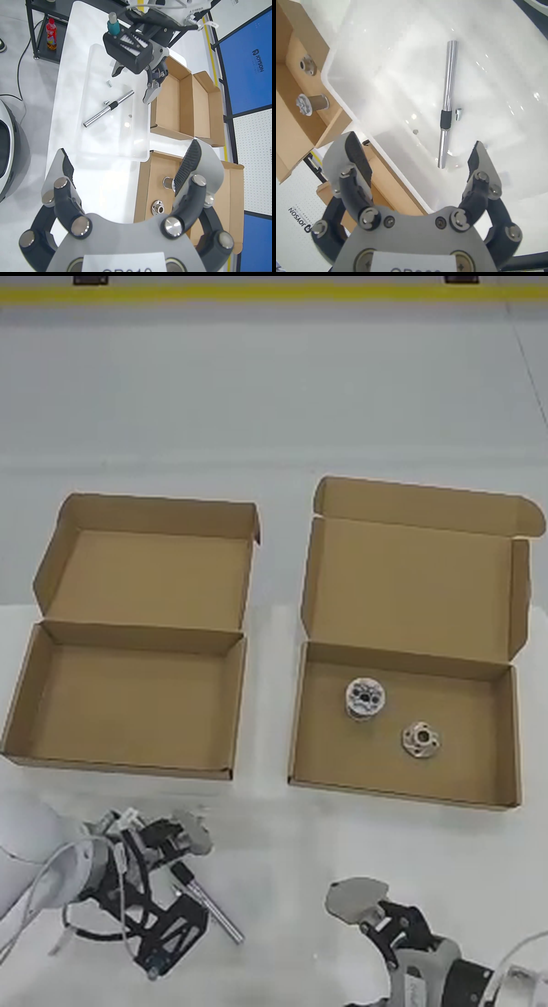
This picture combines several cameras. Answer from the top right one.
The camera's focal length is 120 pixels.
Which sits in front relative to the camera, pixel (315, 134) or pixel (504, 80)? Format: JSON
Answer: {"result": "pixel (504, 80)"}
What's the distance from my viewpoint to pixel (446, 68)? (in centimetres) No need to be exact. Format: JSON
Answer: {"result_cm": 19}
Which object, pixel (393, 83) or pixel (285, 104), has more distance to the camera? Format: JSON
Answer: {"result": "pixel (285, 104)"}
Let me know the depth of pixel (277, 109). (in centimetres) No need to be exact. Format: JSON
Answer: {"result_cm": 34}
